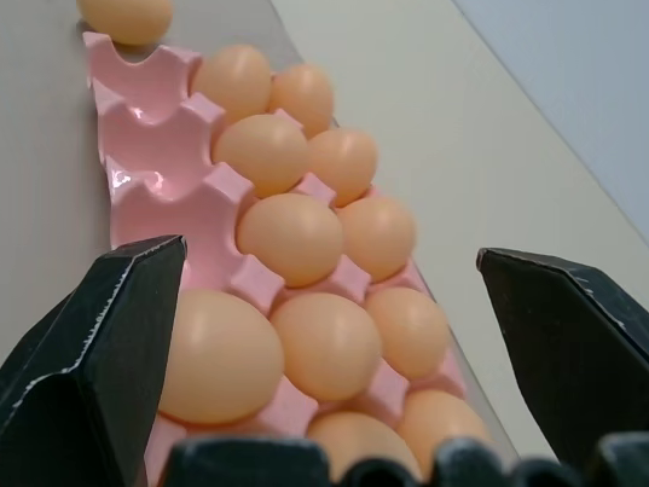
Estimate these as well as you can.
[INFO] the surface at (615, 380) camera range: 6.6 centimeters
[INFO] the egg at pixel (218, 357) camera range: 13.6 centimeters
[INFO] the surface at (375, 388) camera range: 17.7 centimeters
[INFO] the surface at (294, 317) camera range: 17.1 centimeters
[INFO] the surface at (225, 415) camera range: 13.8 centimeters
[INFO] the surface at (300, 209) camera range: 19.0 centimeters
